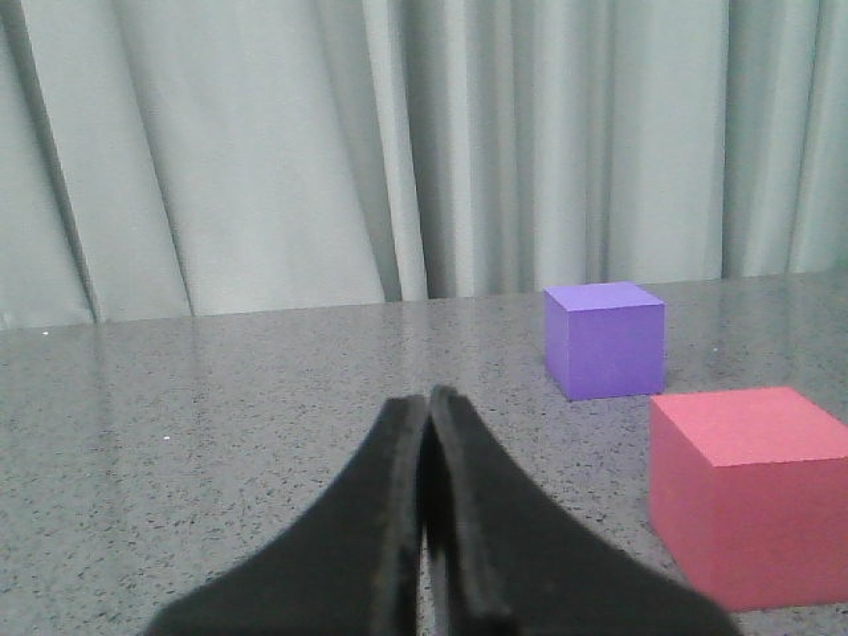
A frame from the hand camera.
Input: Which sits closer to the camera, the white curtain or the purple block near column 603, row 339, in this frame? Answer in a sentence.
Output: Of the two, the white curtain and the purple block near column 603, row 339, the one nearest the camera is the purple block.
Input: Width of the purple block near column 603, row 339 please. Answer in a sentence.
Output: To grasp the purple block near column 603, row 339, the gripper must open about 0.077 meters.
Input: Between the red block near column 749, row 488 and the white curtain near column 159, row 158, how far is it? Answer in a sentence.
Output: In the real scene, the white curtain near column 159, row 158 and the red block near column 749, row 488 are separated by 0.591 meters, point to point.
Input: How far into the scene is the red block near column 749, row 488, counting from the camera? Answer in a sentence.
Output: From where the picture was taken, the red block near column 749, row 488 is about 0.222 meters away.
